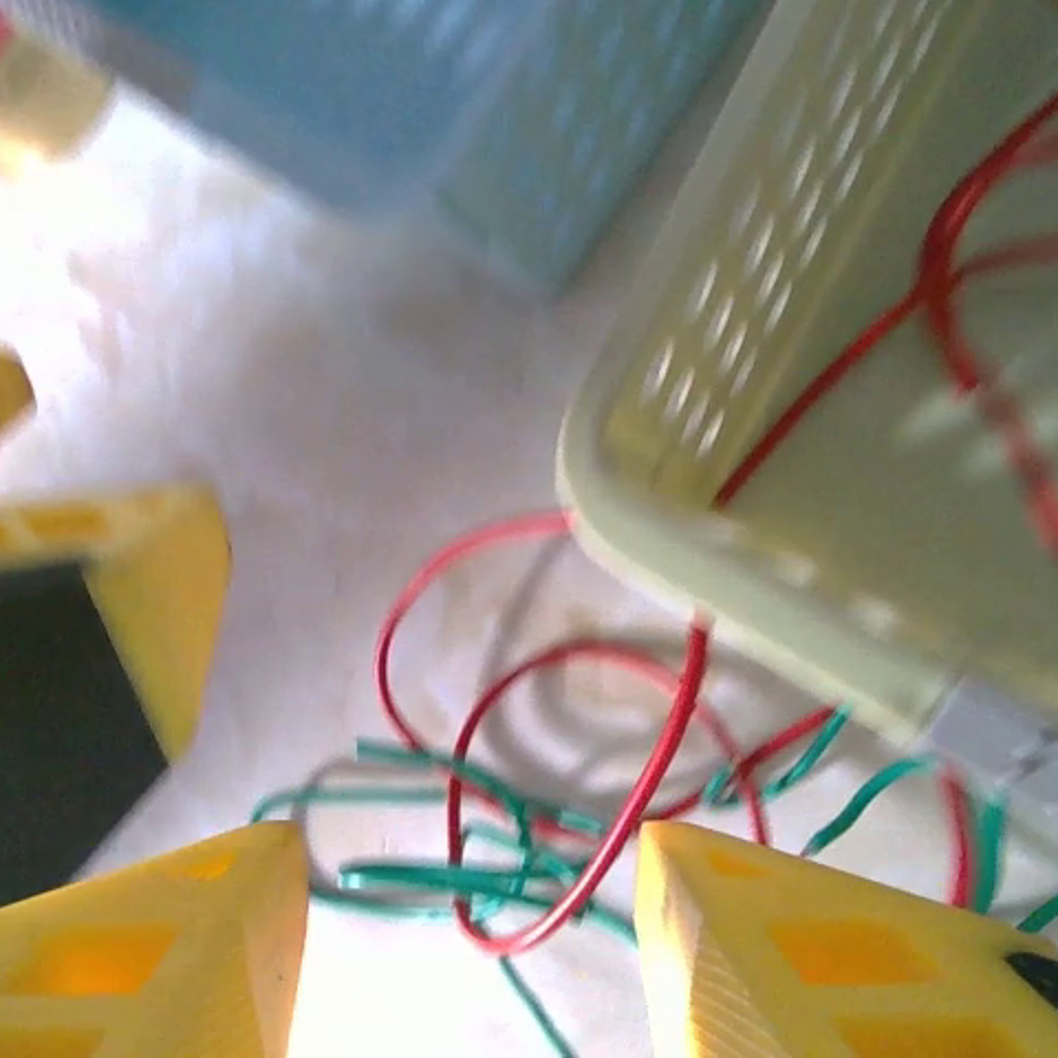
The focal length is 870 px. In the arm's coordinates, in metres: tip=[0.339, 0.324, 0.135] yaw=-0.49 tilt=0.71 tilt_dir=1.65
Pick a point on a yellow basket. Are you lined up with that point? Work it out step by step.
Yellow basket: at (878, 567)
Going straight down, the gripper lands at: (685, 750)
Error right in the image ~ 0.044 m
Error up in the image ~ 0.041 m
Image right, in the arm's axes = (cos(yaw), sin(yaw)) = (cos(-0.49), sin(-0.49)) = (0.882, -0.471)
Image up, in the arm's axes = (-sin(yaw), cos(yaw)) = (0.471, 0.882)
Move = error right * image right + error up * image up = 0.044 * (0.882, -0.471) + 0.041 * (0.471, 0.882) = (0.058, 0.015) m
Target = tip + move = (0.339, 0.324) + (0.058, 0.015) = (0.397, 0.339) m
Distance to move = sqrt(0.058**2 + 0.015**2) = 0.060 m
Lined up (within 0.02 m)? 0.060 >= 0.02, so no
